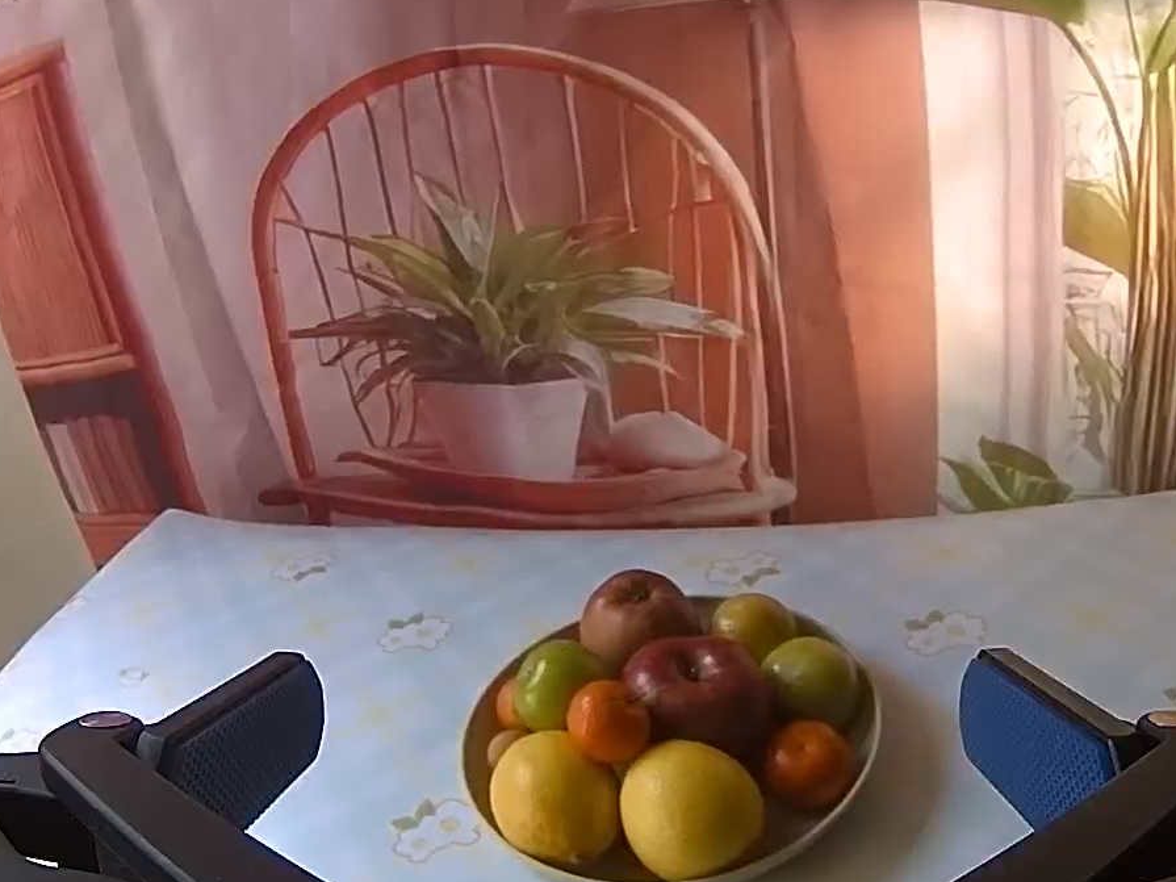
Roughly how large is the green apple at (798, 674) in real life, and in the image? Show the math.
Actual size ≈ 4.7 cm
Edge pixels: (763, 666), (861, 691)
Apparent size = √((861 − 763)² + (691 − 666)²) = 101 px
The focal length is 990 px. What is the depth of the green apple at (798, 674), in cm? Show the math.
Depth = focal length × actual size / apparent size = 990 × 4.7 / 101 = 46.1 cm
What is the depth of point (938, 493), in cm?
73.2
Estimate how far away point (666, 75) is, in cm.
61.0
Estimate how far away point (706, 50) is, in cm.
59.9
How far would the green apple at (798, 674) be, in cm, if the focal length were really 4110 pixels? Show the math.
Depth = focal length × actual size / apparent size = 4110 × 4.7 / 101 = 191.3 cm
